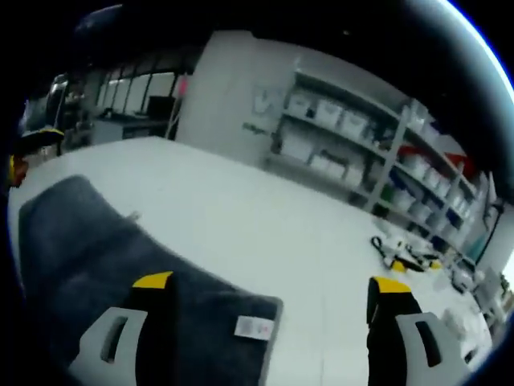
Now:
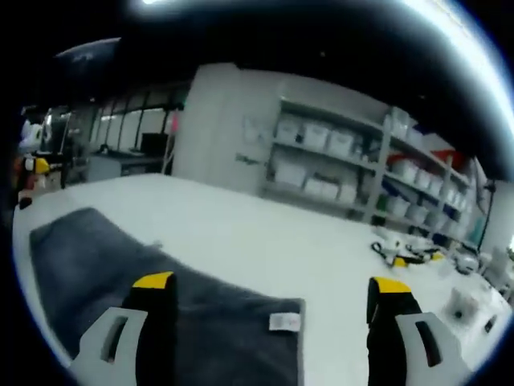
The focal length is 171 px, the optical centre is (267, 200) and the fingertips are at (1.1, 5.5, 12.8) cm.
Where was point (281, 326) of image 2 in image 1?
[249, 332]
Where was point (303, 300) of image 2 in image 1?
[280, 300]
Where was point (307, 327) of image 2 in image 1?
[279, 334]
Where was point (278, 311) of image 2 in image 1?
[248, 314]
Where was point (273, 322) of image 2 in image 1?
[240, 325]
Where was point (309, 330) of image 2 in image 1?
[281, 339]
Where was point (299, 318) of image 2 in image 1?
[272, 324]
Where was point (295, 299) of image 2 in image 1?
[271, 298]
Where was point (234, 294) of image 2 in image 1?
[206, 285]
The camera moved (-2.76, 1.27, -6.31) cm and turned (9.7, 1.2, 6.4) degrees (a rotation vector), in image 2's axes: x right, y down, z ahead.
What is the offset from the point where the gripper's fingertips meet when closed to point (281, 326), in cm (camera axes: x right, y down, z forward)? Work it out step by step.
Same point in image 1: (249, 332)
Lens distortion: too large to triangulate
Depth by eye ≈ 21.0 cm
Right of the camera ≈ 2.1 cm
Down from the camera ≈ 19.2 cm
From the fingertips = (right, down, depth) - fingertips = (2.1, 19.2, 21.0) - (1.1, 5.5, 12.8) = (1.0, 13.7, 8.2) cm
Would the fingertips close on that exact spot? no
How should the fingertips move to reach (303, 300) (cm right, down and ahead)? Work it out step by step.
Same point in image 1: (280, 300)
Lens distortion: noticeable, but triangulation still works here
Corrected for the turn = (280, 300) rotated by (-9.7, -1.2, -6.4) degrees = (292, 341)
Shift in y = 341 - 300 = 41 px
Pixels from centre = 341 - 200 = 141 px
Depth = (focal length * move down - pixels from centre * move ahead) / shift = (171 * 1.27 - 141 * (-6.31)) / 41 = (217.17 - (-889.71)) / 41 = 1106.88 / 41 = 27.0 cm
Right of the camera ≈ 6.6 cm
Down from the camera ≈ 18.2 cm
From the fingertips = (right, down, depth) - fingertips = (6.6, 18.2, 27.0) - (1.1, 5.5, 12.8) = (5.5, 12.7, 14.2) cm
Would the fingertips close on that exact spot? no
